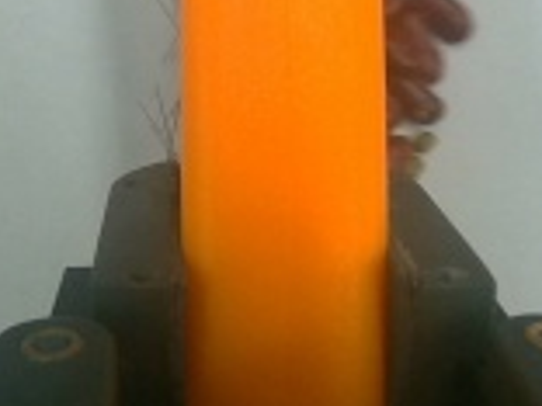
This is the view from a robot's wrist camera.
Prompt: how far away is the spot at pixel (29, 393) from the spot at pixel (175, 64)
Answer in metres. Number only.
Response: 0.118

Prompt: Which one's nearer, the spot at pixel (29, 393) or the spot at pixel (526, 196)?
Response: spot at pixel (29, 393)

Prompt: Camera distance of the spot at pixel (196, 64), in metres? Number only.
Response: 0.074

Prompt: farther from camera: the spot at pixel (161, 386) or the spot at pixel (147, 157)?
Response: spot at pixel (147, 157)

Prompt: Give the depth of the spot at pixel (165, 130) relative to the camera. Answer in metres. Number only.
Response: 0.165

